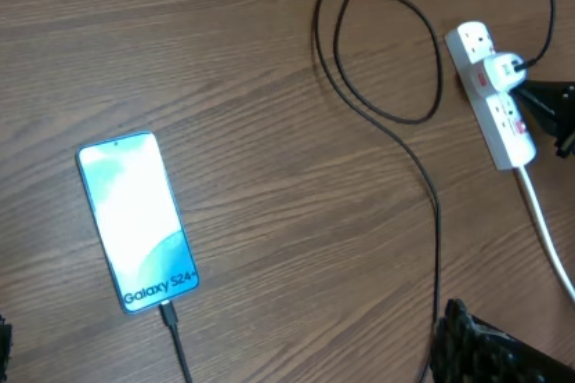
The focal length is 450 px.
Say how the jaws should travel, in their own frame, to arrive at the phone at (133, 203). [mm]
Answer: 88 millimetres to the left / 139 millimetres down / 293 millimetres forward
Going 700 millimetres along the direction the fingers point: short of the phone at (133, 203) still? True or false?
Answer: false
